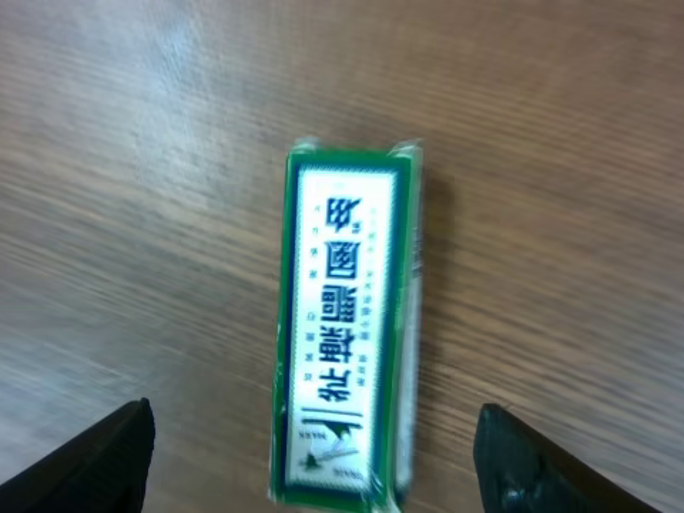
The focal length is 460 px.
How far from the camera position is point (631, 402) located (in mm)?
136

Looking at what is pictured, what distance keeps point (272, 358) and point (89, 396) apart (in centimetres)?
6.8

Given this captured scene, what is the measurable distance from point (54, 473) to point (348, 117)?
0.114 m

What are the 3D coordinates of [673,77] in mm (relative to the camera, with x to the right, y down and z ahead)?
(90, -49, 130)

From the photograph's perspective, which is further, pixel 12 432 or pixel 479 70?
pixel 12 432

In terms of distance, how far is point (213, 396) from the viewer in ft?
0.489

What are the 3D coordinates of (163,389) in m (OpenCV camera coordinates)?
(-0.060, 0.045, 0.151)

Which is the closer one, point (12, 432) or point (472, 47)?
point (472, 47)

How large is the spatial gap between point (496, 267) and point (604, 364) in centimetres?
4.1

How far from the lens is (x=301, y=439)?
11.8 cm

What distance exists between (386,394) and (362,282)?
0.028m

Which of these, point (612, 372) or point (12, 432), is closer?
point (612, 372)

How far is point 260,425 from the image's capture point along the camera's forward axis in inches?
5.82

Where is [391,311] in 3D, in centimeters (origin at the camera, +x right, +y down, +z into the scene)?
(1.2, 1.3, 11.4)

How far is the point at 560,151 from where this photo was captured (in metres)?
0.134

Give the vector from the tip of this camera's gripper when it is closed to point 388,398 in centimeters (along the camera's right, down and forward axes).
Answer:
(1.7, 0.1, 2.1)

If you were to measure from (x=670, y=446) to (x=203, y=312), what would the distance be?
5.62 inches

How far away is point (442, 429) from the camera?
0.466ft

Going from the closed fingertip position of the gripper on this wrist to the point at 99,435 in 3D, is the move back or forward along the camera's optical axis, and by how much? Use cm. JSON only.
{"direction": "back", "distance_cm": 2.1}

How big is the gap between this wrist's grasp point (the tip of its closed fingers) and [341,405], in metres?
0.023

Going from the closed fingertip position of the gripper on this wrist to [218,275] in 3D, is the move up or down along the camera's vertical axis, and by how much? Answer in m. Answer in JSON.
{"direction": "up", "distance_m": 0.028}

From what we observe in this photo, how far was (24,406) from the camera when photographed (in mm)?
157

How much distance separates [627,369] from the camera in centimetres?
13.6

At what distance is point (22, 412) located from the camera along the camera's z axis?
0.515 ft

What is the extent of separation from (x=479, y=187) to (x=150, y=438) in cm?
10.8
